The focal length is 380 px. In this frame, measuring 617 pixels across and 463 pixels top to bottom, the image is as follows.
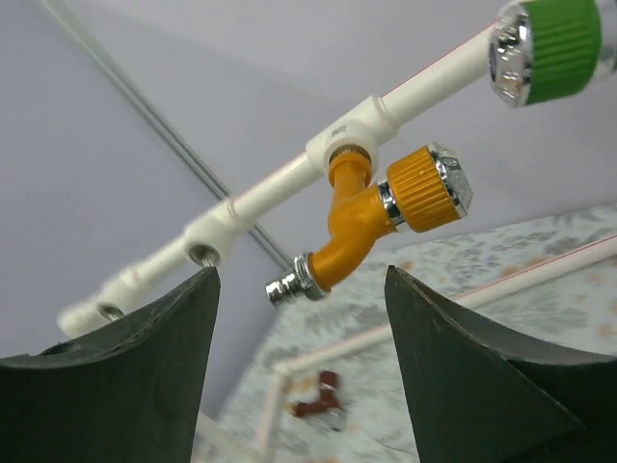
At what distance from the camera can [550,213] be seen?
2.061 ft

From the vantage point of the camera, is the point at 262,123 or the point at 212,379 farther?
the point at 212,379

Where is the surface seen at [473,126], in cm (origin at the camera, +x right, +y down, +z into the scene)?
(26.3, -16.7, 59.2)

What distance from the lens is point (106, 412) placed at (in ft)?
0.213

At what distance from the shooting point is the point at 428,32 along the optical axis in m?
0.530

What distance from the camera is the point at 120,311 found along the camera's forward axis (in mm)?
366

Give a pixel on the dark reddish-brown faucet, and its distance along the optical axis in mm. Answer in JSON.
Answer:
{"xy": [323, 396], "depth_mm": 616}

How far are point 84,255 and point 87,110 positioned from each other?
32.1 centimetres

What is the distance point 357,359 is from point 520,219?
1.244 feet

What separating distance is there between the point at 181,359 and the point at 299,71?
0.644 m

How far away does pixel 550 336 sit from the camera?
0.474 meters

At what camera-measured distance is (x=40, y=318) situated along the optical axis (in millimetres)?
684

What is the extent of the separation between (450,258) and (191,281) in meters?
0.662

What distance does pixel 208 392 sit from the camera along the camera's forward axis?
0.861m

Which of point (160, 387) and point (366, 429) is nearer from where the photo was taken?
point (160, 387)

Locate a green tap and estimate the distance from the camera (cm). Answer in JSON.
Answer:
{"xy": [554, 48], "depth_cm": 13.0}

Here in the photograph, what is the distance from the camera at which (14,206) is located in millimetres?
696

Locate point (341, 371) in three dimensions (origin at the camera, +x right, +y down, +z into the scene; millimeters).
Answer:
(62, 246, 669)

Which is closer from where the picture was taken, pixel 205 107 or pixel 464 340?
pixel 464 340
